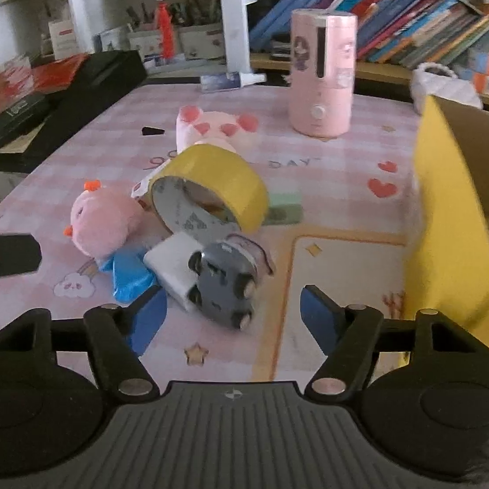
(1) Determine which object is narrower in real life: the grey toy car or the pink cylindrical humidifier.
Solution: The grey toy car.
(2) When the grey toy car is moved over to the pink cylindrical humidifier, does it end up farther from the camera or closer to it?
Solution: Farther.
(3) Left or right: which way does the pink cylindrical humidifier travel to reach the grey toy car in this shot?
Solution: Left.
